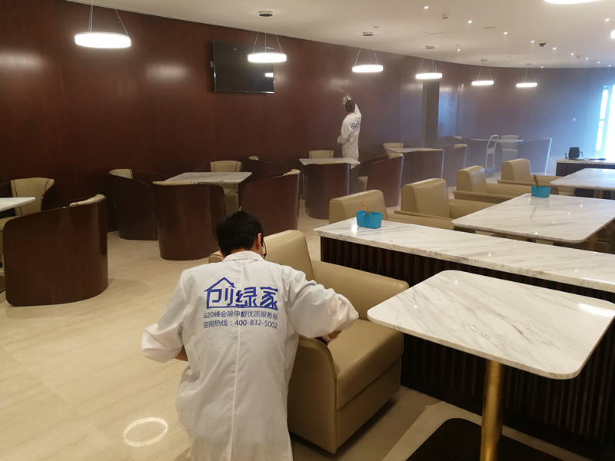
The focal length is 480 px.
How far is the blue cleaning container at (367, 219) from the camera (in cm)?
296.2
